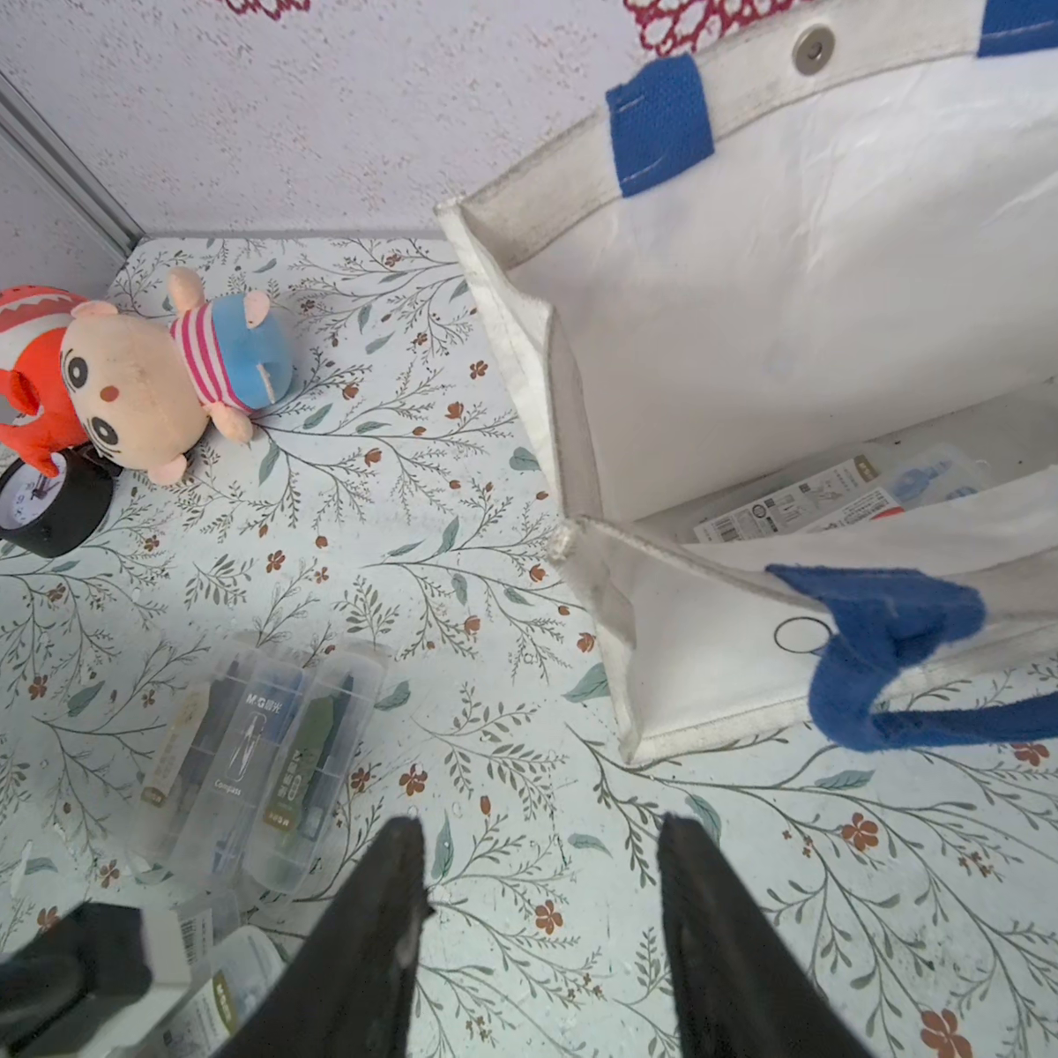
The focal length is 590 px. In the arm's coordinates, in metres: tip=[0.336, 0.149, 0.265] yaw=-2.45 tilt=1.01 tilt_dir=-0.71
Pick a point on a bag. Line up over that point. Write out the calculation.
Bag: at (897, 229)
Spot straight below the gripper: (671, 875)
Offset right in the picture: about 0.140 m
Offset up in the picture: about 0.243 m
Picture right, in the arm's axes = (cos(yaw), sin(yaw)) = (cos(-2.45), sin(-2.45)) = (-0.770, -0.638)
Picture up, in the arm's axes = (-sin(yaw), cos(yaw)) = (0.638, -0.770)
Move = offset right * picture right + offset up * picture up = 0.140 * (-0.770, -0.638) + 0.243 * (0.638, -0.770) = (0.047, -0.276) m
Target = tip + move = (0.336, 0.149) + (0.047, -0.276) = (0.383, -0.127) m
Distance to move = sqrt(0.047^2 + (-0.276)^2) = 0.280 m
Lined up to begin with (within 0.02 m)? 0.280 >= 0.02, so no
